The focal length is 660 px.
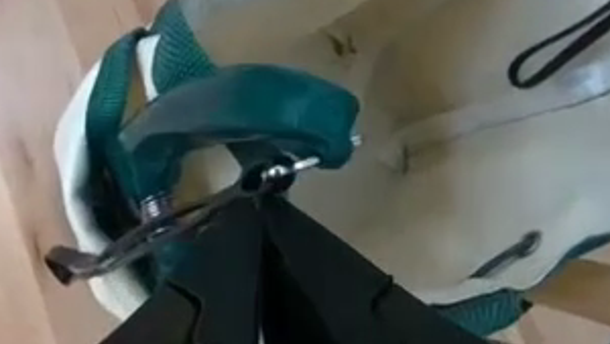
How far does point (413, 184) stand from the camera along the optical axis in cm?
30.6

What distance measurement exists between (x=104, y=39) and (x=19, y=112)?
51 millimetres

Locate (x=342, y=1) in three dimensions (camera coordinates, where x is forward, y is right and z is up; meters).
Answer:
(0.220, 0.012, 0.057)

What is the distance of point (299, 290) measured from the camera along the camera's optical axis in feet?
0.253

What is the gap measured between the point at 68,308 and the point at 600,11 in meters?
0.223

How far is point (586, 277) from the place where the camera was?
0.197m

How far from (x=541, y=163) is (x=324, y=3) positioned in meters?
0.098

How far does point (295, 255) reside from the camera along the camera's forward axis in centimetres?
8.4

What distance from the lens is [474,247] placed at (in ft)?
0.746

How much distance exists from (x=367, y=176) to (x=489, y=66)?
75mm

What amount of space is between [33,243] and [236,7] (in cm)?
14.1

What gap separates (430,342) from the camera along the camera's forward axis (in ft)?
0.215

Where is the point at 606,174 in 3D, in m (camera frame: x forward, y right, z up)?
(0.221, 0.092, 0.000)

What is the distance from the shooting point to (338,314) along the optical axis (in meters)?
0.070

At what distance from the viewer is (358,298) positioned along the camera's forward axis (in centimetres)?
7.4

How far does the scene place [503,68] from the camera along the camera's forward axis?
0.916 feet

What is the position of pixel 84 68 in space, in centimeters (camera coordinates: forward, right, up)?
(27.2, -9.6, 4.5)

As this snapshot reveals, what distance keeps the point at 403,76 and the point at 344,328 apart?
0.887ft
